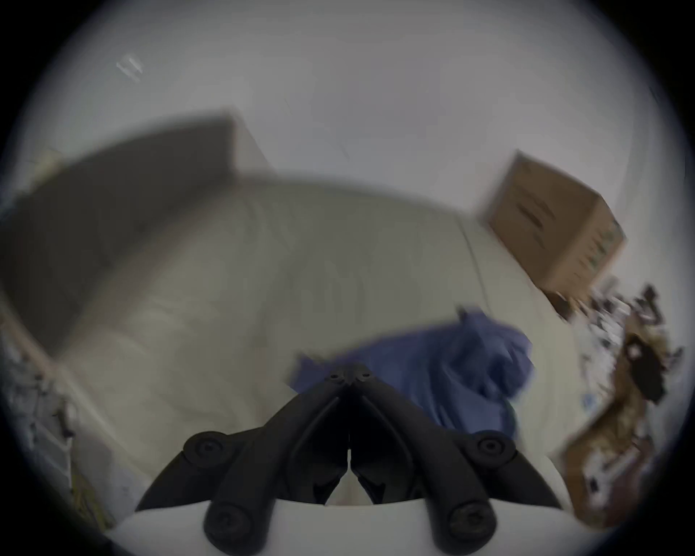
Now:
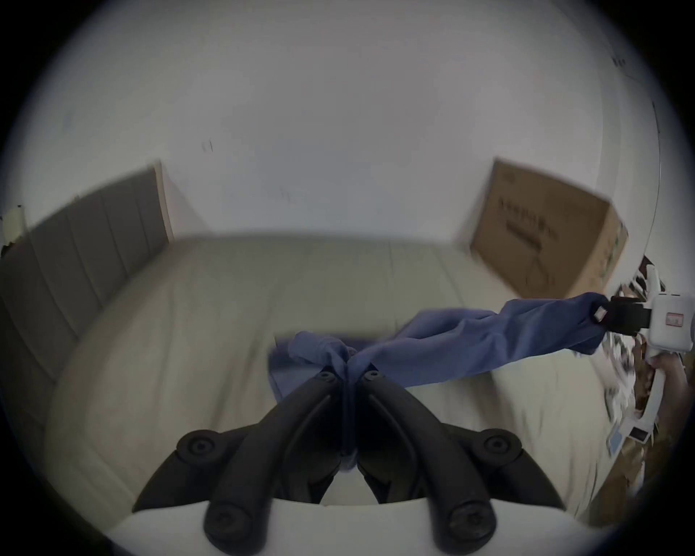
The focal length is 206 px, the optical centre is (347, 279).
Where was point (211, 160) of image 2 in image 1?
[284, 112]
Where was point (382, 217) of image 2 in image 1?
[418, 181]
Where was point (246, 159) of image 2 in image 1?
[316, 116]
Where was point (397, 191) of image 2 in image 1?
[434, 162]
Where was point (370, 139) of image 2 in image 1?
[418, 118]
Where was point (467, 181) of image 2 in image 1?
[491, 165]
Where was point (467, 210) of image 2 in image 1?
[488, 189]
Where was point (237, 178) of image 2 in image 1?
[305, 130]
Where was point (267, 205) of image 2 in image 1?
[327, 154]
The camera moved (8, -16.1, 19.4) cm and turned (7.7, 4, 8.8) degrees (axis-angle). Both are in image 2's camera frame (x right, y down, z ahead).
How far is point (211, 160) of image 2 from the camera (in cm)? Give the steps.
Match in image 1: (284, 112)
Lens distortion: too large to triangulate
Estimated depth ~ 61.8 cm
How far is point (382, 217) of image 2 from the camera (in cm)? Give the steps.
Match in image 1: (418, 181)
Lens distortion: too large to triangulate
Estimated depth ~ 86.0 cm
